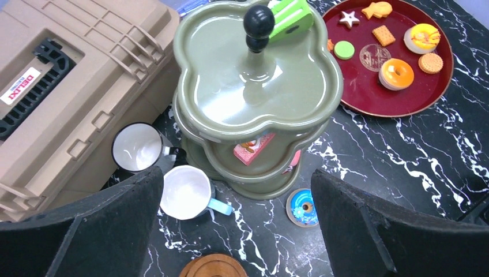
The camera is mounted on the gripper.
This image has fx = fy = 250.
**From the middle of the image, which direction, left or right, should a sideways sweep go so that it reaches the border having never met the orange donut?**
Left.

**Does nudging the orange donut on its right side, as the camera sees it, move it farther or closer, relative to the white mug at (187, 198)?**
Closer.

